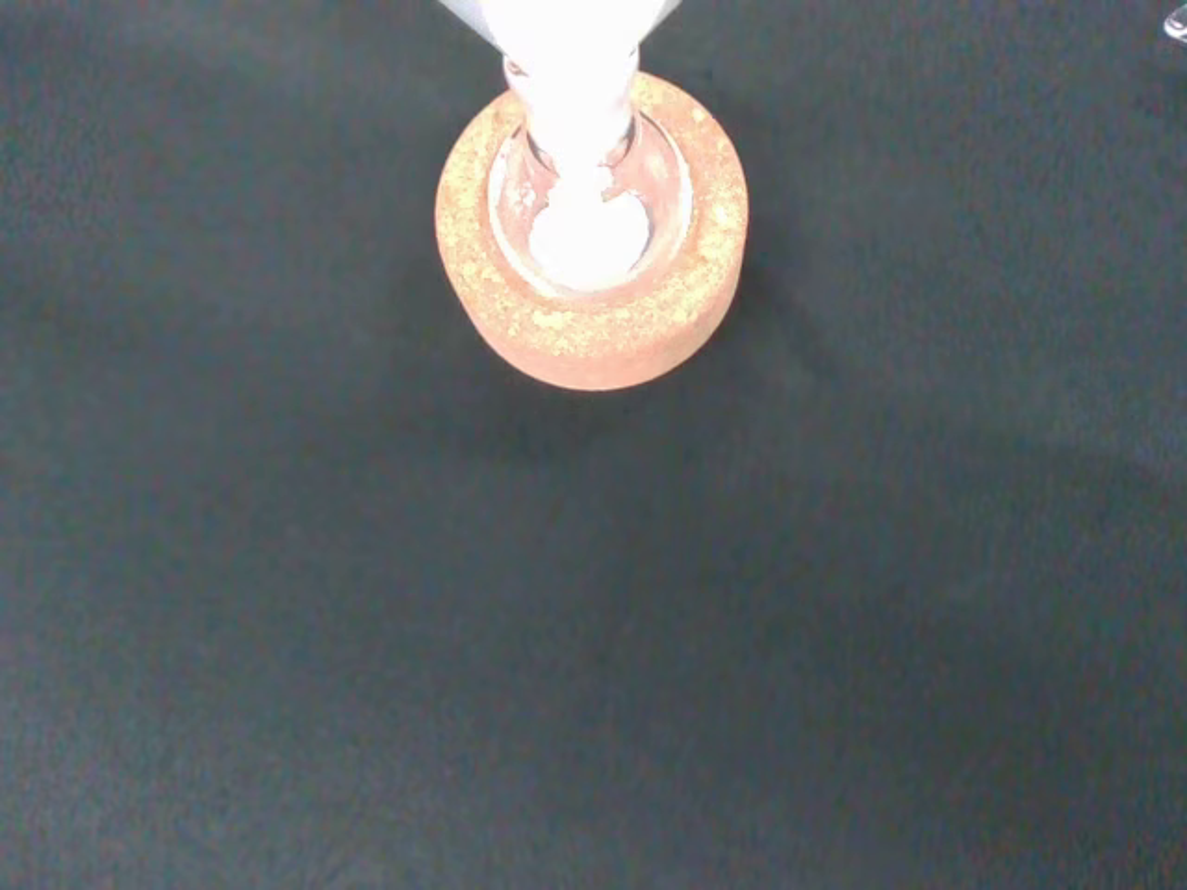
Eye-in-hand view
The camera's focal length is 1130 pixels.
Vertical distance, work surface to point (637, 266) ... 3.1 cm
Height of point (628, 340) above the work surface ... 2.9 cm
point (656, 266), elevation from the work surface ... 3.0 cm
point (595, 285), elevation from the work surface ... 3.0 cm
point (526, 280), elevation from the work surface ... 3.1 cm
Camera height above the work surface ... 29.2 cm
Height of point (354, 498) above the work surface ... 0.0 cm
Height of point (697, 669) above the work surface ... 0.0 cm
